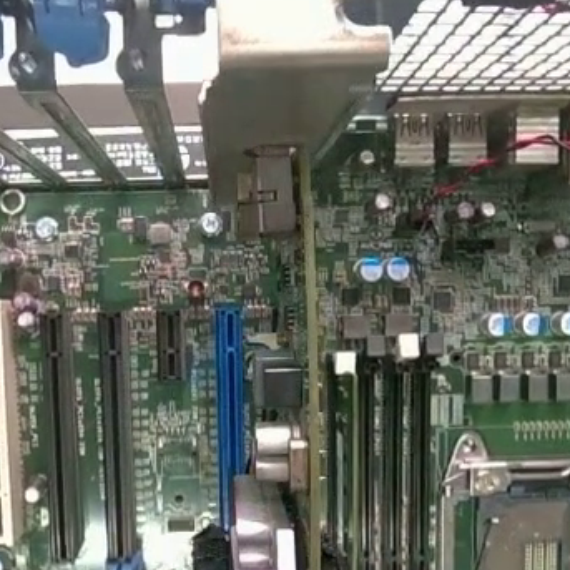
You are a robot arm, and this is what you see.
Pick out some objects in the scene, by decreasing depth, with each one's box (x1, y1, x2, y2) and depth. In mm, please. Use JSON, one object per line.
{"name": "black memory slot", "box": [98, 312, 138, 560], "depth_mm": 237}
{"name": "black expansion slot", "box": [40, 312, 85, 562], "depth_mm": 237}
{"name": "blue expansion slot", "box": [214, 304, 246, 530], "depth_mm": 229}
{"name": "black expansion slot", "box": [156, 311, 186, 381], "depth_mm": 227}

